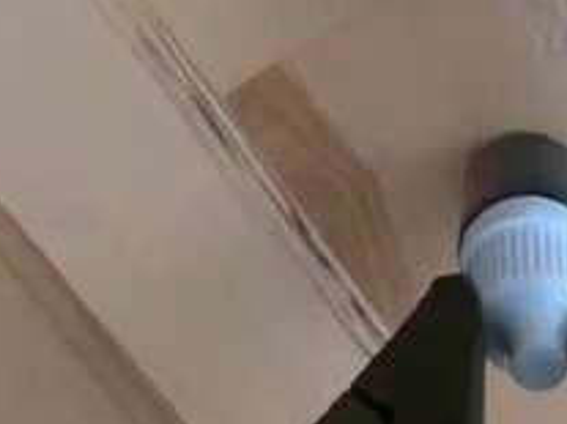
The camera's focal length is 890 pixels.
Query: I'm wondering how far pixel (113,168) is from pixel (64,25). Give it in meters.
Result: Approximately 0.023 m.
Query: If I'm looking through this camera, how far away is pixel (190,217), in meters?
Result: Approximately 0.149 m.
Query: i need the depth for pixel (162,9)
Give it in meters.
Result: Approximately 0.135 m.
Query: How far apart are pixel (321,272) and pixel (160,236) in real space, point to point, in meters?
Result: Approximately 0.027 m.
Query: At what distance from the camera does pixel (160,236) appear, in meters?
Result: Approximately 0.152 m.
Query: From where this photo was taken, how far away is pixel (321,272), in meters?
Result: Approximately 0.146 m.
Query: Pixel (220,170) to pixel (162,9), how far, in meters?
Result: Approximately 0.026 m.
